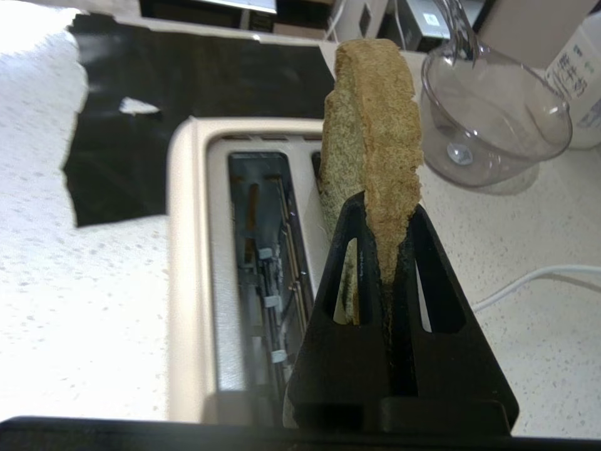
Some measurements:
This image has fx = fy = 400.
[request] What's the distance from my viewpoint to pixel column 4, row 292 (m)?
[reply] Around 0.311 metres.
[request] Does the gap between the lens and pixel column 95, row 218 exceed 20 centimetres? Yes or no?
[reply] Yes.
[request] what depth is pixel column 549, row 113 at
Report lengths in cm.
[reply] Around 42.6 centimetres.
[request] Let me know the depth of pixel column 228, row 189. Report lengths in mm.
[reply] Around 190 millimetres.
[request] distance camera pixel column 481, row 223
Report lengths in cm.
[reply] Around 42.4 centimetres.
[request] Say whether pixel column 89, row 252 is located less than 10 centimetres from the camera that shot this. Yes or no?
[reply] No.
